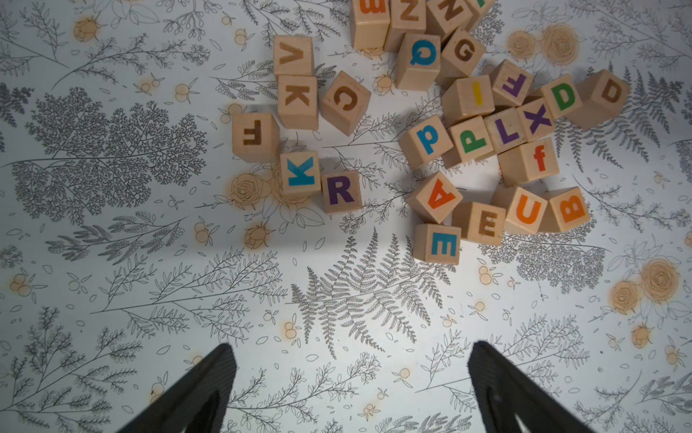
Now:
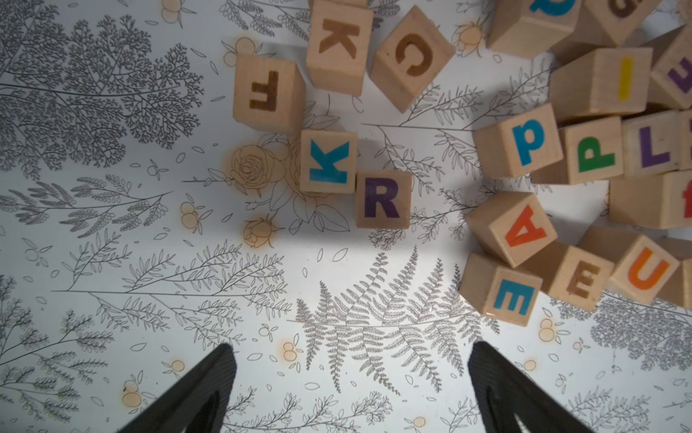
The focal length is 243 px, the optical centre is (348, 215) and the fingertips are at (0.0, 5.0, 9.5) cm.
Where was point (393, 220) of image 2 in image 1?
[350, 203]
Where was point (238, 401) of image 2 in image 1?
[251, 384]
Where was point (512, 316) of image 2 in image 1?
[446, 258]
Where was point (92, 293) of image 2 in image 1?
[124, 309]
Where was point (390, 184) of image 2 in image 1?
[344, 180]
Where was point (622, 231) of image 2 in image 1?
[511, 189]
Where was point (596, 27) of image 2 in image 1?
[453, 68]
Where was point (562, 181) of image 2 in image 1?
[458, 161]
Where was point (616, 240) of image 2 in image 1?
[507, 195]
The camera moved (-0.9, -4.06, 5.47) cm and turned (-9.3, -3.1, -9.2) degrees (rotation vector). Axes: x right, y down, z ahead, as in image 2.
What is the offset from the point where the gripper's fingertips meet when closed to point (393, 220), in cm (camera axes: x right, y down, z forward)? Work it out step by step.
Same point in image 1: (350, 203)
Lens distortion: small
With the camera's turn undone = (350, 203) rotated by (9.3, 3.1, 9.2) degrees = (368, 164)
Parallax in y = 164 - 220 = -56 px
Pixels from centre = 164 - 215 = -51 px
Depth = (focal length * move down - pixels from centre * move ahead) / parallax = (243 * (-4.06) - (-51) * 5.47) / (-56) = (-986.58 - (-278.97)) / (-56) = -707.61 / (-56) = 12.6 cm
Right of the camera = (x - centre x) * depth / focal length = (393 - 348) * 12.6 / 243 = 2.3 cm
Down from the camera = (y - centre y) * depth / focal length = (220 - 215) * 12.6 / 243 = 0.3 cm
Offset = (right, down, depth) - fingertips = (2.3, 0.3, 12.6) - (0.0, 5.0, 9.5) = (2.3, -4.7, 3.1) cm
Would the fingertips close on that exact spot? no
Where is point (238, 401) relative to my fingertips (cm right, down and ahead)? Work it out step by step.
Same point in image 1: (251, 384)
Lens distortion: small
With the camera's turn undone = (251, 384) rotated by (9.3, 3.1, 9.2) degrees = (253, 314)
Parallax in y = 314 - 401 = -87 px
Pixels from centre = 314 - 215 = 99 px
Depth = (focal length * move down - pixels from centre * move ahead) / parallax = (243 * (-4.06) - 99 * 5.47) / (-87) = (-986.58 - 541.53) / (-87) = -1528.11 / (-87) = 17.6 cm
Right of the camera ~ -8.0 cm
Down from the camera ~ 12.6 cm
Offset = (right, down, depth) - fingertips = (-8.0, 12.6, 17.6) - (0.0, 5.0, 9.5) = (-8.0, 7.6, 8.1) cm
Would the fingertips close on that exact spot? no
